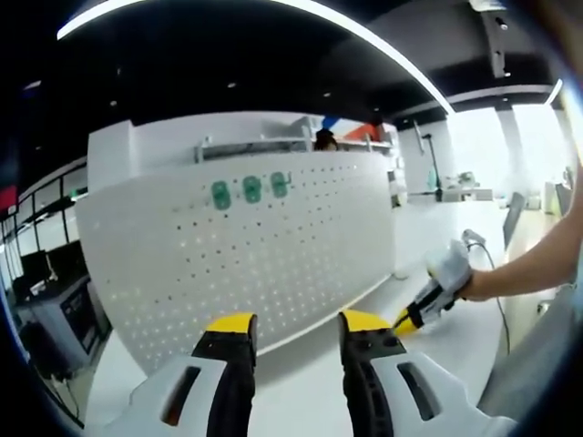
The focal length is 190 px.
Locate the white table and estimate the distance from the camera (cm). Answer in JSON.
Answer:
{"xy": [310, 382], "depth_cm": 23.7}

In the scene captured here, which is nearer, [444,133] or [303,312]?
[303,312]

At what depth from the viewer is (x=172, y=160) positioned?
2192mm

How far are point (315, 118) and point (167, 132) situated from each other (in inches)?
92.12

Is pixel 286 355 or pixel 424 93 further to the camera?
pixel 424 93

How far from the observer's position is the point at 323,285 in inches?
15.64

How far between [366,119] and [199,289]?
4770 millimetres

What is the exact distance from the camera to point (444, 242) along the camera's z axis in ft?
2.108

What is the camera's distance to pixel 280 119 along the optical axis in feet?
9.784

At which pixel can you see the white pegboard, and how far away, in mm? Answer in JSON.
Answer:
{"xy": [273, 255], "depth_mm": 336}

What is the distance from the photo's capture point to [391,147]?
13.070ft

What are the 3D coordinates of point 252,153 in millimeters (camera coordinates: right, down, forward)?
(-637, -1053, 2782)

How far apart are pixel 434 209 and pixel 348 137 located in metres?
3.128

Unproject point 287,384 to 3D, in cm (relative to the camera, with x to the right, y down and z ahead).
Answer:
(-1.2, 27.1, 24.0)

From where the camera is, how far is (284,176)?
34.0 centimetres

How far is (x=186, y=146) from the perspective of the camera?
2274 mm

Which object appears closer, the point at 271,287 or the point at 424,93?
the point at 271,287

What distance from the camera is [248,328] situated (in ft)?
0.282

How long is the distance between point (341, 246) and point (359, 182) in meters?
0.159
